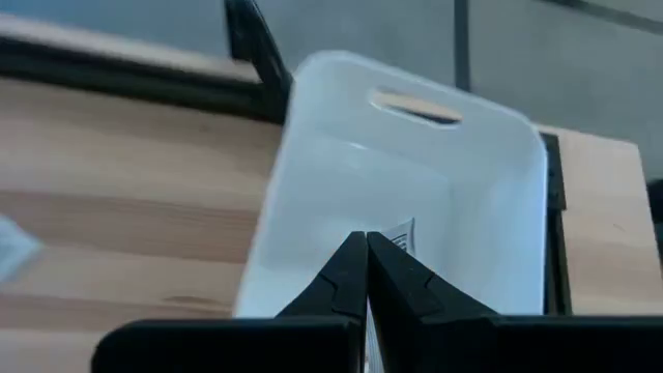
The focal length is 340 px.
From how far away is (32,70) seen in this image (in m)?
0.20

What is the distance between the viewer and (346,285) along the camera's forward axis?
0.07m

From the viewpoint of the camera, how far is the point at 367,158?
0.779 feet

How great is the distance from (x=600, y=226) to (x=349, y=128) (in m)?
0.21

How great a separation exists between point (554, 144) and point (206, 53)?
0.27m

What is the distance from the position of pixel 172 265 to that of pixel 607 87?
142.2cm

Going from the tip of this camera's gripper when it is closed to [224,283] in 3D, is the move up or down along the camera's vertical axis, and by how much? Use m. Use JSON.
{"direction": "down", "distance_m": 0.040}

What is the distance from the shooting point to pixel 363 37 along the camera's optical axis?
0.94m

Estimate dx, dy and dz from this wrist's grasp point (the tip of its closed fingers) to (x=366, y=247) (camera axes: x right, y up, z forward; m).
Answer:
(-0.003, 0.002, -0.018)

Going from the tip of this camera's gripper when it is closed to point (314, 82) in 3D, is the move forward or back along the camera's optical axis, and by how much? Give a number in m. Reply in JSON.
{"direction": "forward", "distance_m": 0.071}

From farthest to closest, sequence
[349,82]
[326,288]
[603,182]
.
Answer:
[603,182]
[349,82]
[326,288]

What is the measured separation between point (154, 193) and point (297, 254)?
0.10 m

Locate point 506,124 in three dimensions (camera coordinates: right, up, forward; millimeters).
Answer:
(100, 36, 199)

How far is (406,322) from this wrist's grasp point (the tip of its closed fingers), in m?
0.05

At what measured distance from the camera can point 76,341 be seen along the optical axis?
0.18 meters

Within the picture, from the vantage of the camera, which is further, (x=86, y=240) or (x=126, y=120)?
(x=126, y=120)

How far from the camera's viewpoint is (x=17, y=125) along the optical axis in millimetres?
197

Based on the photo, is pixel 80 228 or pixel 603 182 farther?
pixel 603 182

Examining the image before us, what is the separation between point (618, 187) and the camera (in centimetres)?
27.0

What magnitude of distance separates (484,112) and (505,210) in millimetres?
63

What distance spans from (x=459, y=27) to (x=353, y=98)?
102.7 centimetres

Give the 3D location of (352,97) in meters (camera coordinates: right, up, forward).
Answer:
(0.009, 0.050, 0.190)

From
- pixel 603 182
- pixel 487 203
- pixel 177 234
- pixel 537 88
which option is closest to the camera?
pixel 177 234

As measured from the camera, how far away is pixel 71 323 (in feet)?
0.59

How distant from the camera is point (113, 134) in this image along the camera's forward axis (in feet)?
0.68

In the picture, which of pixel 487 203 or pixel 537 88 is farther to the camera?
pixel 537 88

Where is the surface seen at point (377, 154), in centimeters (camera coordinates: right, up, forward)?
(2.9, 2.2, 24.0)
